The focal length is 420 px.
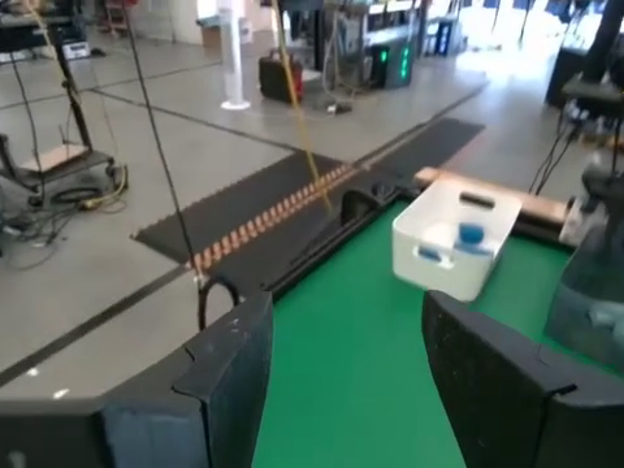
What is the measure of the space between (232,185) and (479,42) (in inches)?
148.67

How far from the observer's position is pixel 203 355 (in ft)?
0.23

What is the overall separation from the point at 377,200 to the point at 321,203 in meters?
1.72

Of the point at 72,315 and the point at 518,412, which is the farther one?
the point at 72,315

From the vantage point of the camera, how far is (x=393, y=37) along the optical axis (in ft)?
14.27

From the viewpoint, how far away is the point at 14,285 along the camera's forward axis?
1.90 meters

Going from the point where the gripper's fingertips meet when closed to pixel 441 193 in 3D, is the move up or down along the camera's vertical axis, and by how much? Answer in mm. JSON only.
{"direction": "up", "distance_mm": 88}

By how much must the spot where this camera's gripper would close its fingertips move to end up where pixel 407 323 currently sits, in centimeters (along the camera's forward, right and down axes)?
(42.2, 11.0, 9.3)

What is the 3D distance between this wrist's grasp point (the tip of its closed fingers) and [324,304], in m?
0.46

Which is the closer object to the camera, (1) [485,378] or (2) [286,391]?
(1) [485,378]

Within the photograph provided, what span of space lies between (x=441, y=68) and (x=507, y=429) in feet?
18.34

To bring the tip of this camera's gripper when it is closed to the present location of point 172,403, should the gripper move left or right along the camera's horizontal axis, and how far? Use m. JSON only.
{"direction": "left", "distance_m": 0.030}

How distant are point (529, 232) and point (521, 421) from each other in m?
0.70

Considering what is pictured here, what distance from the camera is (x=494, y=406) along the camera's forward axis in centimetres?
7.5

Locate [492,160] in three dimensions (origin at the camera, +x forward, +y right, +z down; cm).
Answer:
(299.5, 128.9, -52.6)

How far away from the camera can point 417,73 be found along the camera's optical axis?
4979 millimetres

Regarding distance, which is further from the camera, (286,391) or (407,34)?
(407,34)

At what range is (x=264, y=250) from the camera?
81.56 inches

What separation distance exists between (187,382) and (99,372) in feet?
5.53

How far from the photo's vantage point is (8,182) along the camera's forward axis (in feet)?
8.67

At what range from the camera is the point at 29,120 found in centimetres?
322.7

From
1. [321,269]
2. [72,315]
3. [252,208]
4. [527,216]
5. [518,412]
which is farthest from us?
[252,208]

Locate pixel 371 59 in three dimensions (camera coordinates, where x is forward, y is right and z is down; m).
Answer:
(4.283, 0.602, -1.779)

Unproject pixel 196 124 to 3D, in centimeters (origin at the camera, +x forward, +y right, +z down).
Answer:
(361.6, -98.3, -94.0)

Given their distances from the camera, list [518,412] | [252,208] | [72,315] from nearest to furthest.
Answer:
[518,412] < [72,315] < [252,208]

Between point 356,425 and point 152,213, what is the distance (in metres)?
2.24

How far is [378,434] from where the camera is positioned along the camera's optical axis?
15.89 inches
